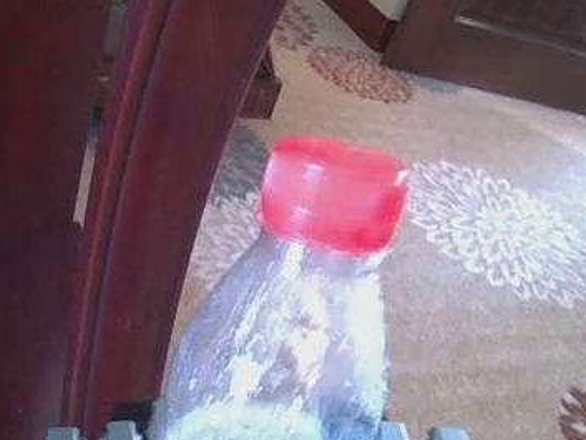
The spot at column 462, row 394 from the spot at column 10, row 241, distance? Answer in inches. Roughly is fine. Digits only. 26
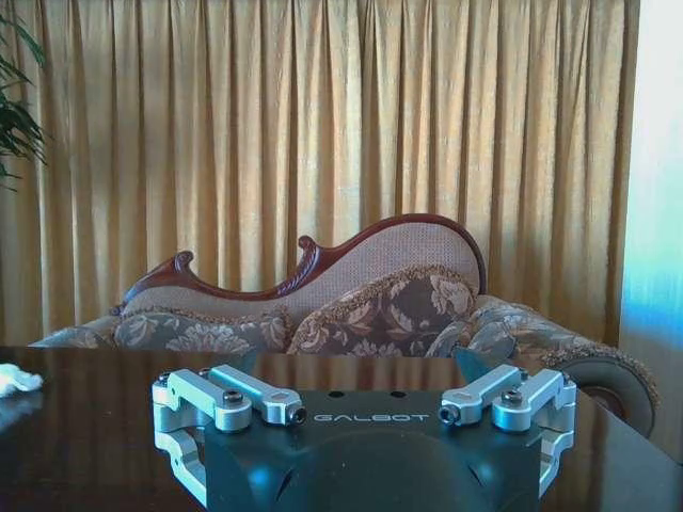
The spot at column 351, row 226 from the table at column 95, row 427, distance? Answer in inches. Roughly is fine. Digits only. 77
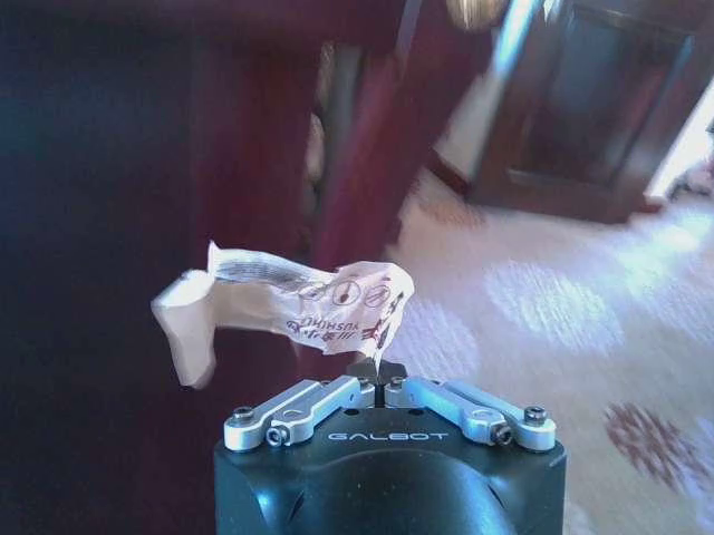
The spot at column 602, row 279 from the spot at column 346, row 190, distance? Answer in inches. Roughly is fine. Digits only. 60
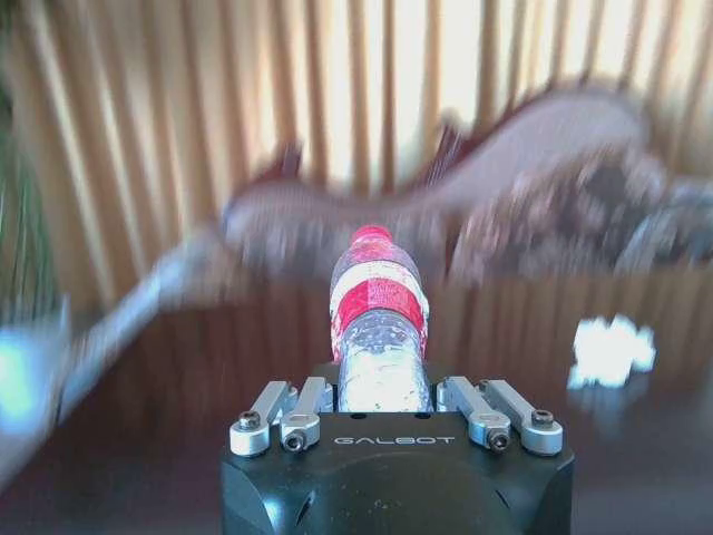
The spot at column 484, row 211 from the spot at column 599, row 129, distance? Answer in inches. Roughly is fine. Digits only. 22
